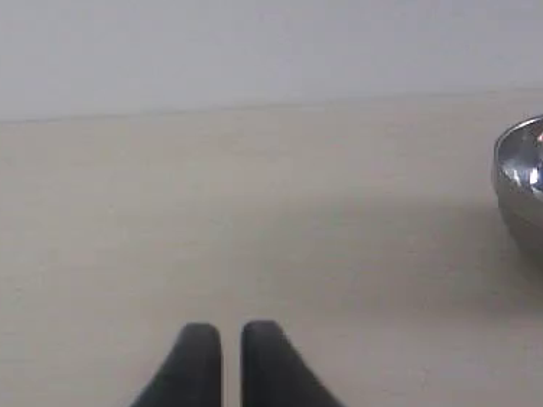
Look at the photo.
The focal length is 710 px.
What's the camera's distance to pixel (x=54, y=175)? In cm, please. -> Around 57.0 cm.
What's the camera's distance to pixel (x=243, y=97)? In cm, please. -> Around 66.8 cm.
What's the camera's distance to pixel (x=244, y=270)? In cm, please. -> Around 45.4 cm.
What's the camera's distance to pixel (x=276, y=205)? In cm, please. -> Around 52.0 cm.
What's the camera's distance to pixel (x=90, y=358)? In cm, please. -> Around 38.8 cm.
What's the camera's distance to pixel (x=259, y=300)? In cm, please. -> Around 42.7 cm.
